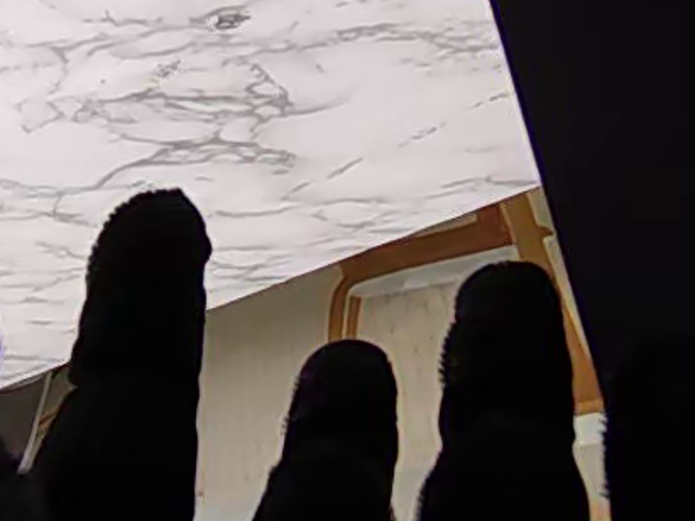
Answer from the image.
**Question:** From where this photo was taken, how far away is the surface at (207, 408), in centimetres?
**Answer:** 70.9 centimetres.

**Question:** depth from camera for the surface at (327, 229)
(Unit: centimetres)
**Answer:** 48.8 centimetres.

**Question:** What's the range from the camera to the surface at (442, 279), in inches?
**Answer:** 24.7 inches.

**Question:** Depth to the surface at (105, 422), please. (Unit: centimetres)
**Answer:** 12.1 centimetres.

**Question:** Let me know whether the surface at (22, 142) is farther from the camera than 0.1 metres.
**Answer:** Yes.

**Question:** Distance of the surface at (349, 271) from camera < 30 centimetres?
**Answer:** No.

